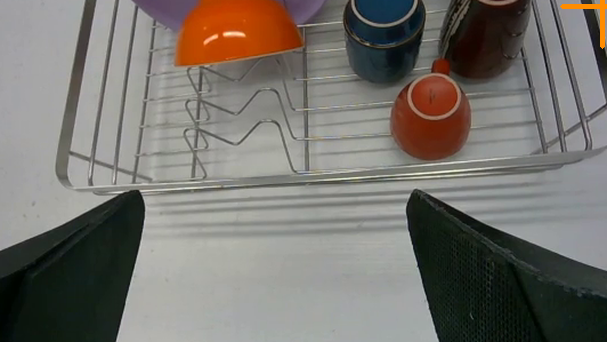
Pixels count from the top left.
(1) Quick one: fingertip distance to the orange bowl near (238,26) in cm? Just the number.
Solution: 23.0
